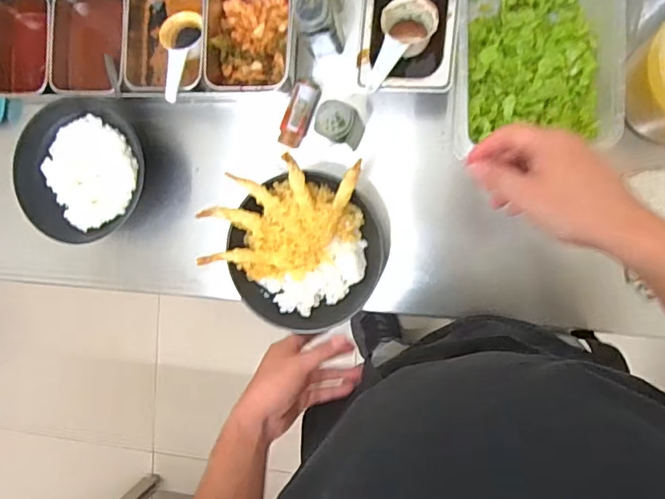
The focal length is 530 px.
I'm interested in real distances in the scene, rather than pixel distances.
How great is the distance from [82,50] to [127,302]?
893 millimetres

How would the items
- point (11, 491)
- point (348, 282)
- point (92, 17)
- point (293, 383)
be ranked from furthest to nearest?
point (11, 491)
point (92, 17)
point (348, 282)
point (293, 383)

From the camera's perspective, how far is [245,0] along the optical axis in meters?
0.653

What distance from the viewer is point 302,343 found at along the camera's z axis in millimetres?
605

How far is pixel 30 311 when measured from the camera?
4.663 feet

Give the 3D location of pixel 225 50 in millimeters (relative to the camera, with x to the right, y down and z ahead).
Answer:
(-131, -242, 648)

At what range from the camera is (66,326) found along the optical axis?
1.377 m

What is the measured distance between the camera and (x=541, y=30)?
0.590 meters

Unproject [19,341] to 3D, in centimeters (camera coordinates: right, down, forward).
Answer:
(-90.2, 26.5, 148.5)

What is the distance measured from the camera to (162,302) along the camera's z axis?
149.9 centimetres

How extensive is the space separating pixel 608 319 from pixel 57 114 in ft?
2.534

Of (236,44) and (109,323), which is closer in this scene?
(236,44)

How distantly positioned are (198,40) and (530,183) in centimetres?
42.9

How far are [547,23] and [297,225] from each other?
348 mm

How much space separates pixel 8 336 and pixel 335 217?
1.339 metres

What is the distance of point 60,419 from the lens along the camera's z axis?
1.488 m

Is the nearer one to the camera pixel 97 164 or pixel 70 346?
pixel 97 164

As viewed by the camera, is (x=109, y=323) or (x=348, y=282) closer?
(x=348, y=282)

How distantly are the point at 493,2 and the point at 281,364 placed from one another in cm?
47.0

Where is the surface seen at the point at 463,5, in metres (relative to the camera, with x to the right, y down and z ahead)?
(0.136, -0.256, 0.572)

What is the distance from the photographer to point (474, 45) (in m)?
0.606

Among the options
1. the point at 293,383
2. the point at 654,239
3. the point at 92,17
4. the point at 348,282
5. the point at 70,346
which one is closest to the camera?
the point at 654,239

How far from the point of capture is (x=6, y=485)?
63.08 inches
